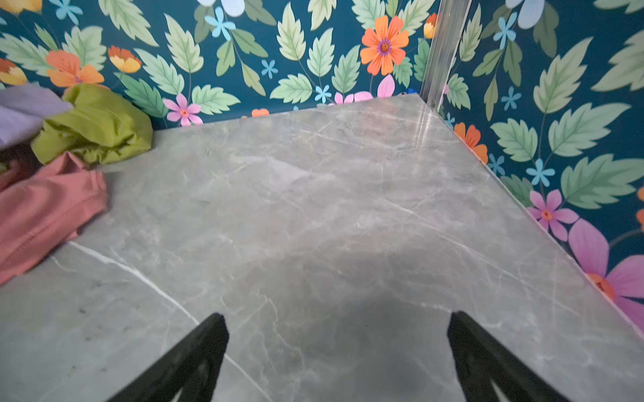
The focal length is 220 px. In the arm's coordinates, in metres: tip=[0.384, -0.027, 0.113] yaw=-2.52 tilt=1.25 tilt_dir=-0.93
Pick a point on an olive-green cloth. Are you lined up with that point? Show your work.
Olive-green cloth: at (104, 130)
Where the gripper would land if it went straight down: (342, 370)
Gap right in the image: about -0.317 m
Gap up in the image: about 0.247 m
Image right, in the arm's axes = (cos(yaw), sin(yaw)) = (cos(-2.52), sin(-2.52)) = (-0.813, -0.582)
Image up, in the arm's axes = (-sin(yaw), cos(yaw)) = (0.582, -0.813)
Move = gap right * image right + gap up * image up = -0.317 * (-0.813, -0.582) + 0.247 * (0.582, -0.813) = (0.401, -0.016) m
Target = tip + move = (0.384, -0.027) + (0.401, -0.016) = (0.785, -0.043) m
Length of the move = sqrt(0.401^2 + (-0.016)^2) = 0.401 m
Lined up (within 0.02 m)? 0.401 >= 0.02, so no
